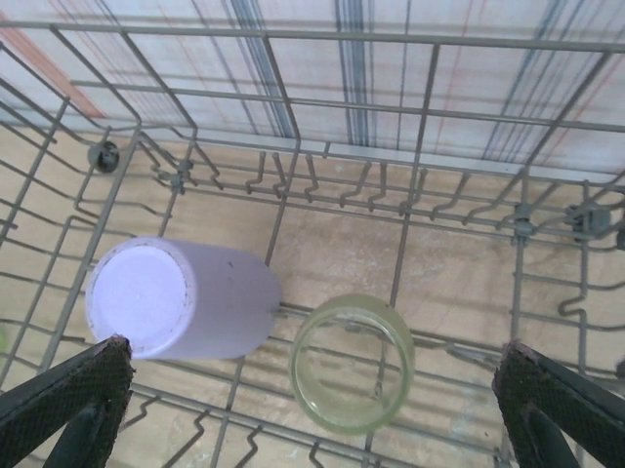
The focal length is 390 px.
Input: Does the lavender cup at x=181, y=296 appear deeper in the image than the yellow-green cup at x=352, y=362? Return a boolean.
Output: false
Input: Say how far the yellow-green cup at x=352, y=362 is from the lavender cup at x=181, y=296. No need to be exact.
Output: 187 mm
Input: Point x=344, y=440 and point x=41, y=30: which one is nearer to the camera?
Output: point x=344, y=440
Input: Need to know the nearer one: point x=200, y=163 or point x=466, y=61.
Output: point x=466, y=61
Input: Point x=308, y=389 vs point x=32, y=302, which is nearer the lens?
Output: point x=308, y=389
